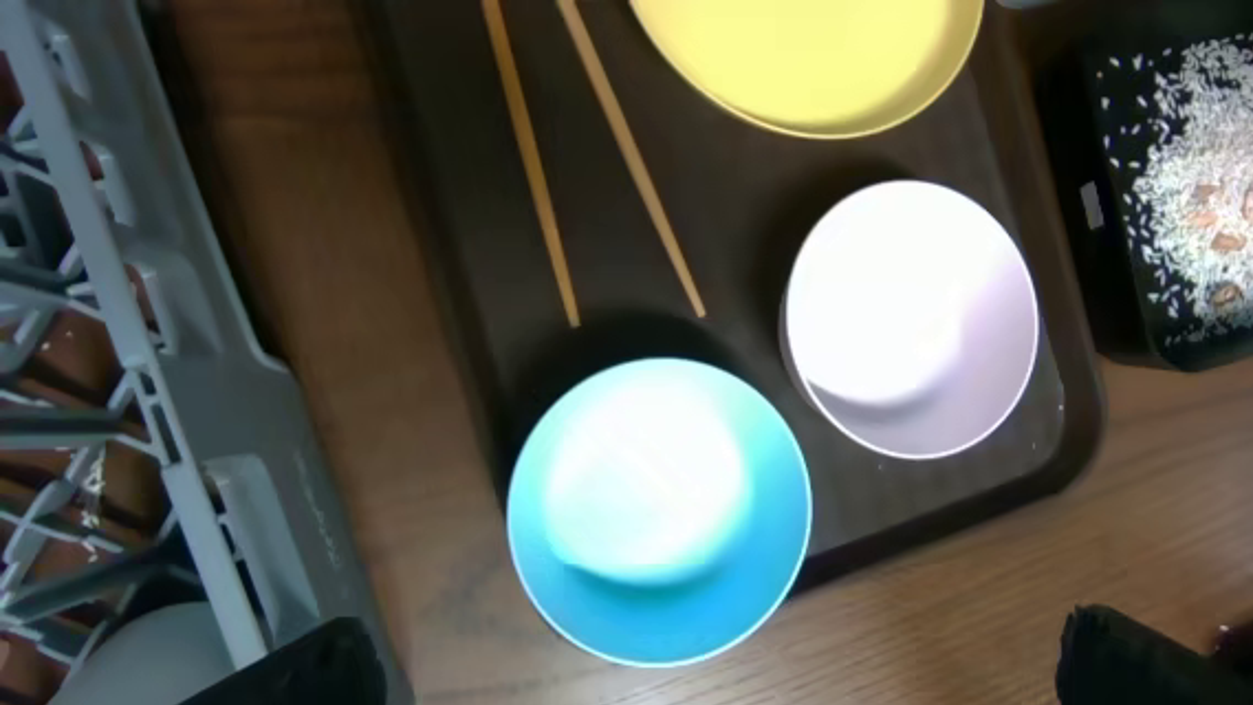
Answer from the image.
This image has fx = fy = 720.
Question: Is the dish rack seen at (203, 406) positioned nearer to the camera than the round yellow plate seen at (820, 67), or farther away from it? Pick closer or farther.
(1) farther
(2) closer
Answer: 2

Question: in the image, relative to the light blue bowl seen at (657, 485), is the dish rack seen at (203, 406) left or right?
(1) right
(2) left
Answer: 2

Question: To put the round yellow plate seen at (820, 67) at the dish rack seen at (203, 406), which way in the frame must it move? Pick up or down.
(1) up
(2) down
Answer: 2

